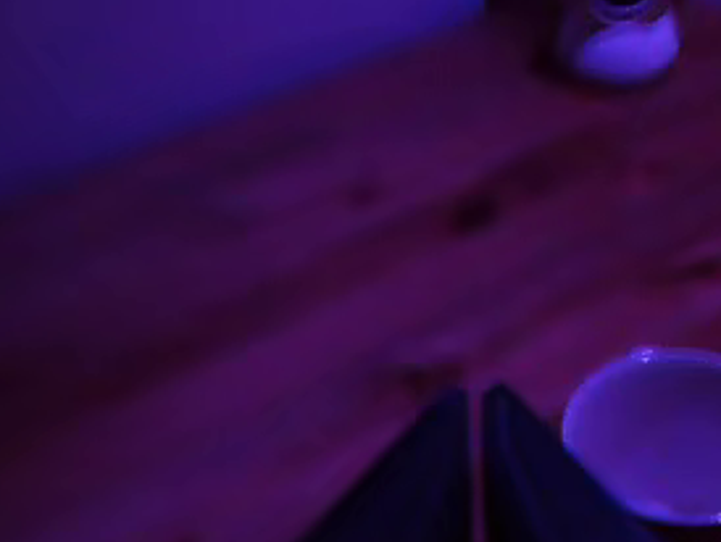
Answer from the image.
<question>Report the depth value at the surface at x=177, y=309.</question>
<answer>It's roughly 644 millimeters from the lens.</answer>
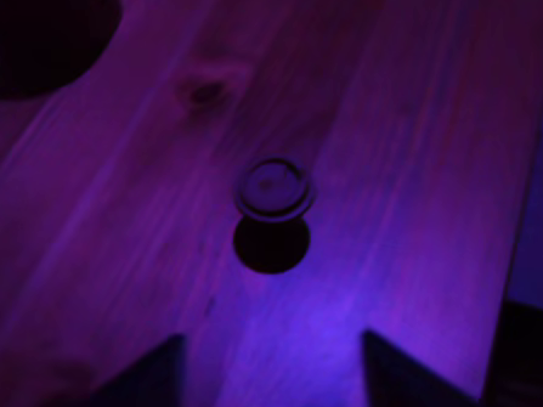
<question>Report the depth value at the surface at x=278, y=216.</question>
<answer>It's roughly 203 millimeters from the lens.</answer>
